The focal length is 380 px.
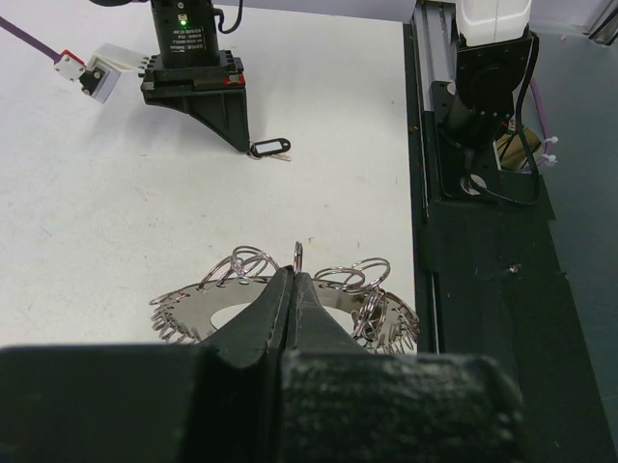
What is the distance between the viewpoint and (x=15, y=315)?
34.2cm

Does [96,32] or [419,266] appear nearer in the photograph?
[419,266]

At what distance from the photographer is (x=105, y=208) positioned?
40.3cm

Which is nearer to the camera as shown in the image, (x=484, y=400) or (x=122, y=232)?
(x=484, y=400)

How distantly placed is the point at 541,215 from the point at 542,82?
0.802ft

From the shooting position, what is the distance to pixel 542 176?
44.7cm

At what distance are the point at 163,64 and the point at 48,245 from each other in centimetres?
21.5

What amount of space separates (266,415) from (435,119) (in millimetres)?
487

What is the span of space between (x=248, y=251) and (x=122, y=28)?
0.44 metres

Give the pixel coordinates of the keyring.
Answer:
(298, 255)

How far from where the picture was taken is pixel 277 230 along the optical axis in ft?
1.30

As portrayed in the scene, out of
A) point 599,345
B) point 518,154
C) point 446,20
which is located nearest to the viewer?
point 599,345

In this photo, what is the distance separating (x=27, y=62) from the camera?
518mm

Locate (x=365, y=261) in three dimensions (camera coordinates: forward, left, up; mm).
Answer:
(382, -59, -26)

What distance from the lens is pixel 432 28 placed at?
59.8cm

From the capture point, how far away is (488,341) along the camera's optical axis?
0.34m

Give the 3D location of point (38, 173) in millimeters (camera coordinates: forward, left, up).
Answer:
(424, 303, 71)

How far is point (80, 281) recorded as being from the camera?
36.1 cm
